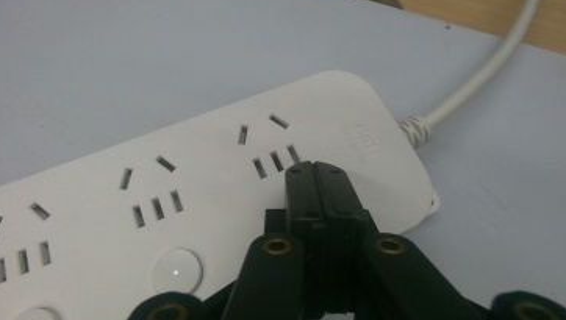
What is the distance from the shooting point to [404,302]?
54mm

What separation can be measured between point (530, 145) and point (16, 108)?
248mm

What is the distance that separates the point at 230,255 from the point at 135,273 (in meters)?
0.030

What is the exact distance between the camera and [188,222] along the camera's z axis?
0.366 ft

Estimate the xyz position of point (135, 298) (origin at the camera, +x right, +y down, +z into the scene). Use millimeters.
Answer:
(-45, 42, 101)

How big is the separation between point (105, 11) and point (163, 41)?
4.2 cm

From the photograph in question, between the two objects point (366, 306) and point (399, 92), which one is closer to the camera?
point (366, 306)

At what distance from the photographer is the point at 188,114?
0.534 feet

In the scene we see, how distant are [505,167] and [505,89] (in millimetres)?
45

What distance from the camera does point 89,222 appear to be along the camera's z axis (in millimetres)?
110

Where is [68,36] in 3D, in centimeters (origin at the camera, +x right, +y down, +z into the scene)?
(-11.7, -6.7, 18.2)

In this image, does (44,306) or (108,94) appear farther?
(108,94)

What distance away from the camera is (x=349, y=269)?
0.245 ft

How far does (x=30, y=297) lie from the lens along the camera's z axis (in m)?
0.100

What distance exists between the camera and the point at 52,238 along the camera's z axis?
0.354 ft

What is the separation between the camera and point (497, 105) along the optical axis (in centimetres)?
17.2

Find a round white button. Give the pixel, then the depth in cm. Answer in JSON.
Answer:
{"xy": [177, 269], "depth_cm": 10.4}

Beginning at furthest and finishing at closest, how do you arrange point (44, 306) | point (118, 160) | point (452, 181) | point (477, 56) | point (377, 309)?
point (477, 56) → point (452, 181) → point (118, 160) → point (44, 306) → point (377, 309)
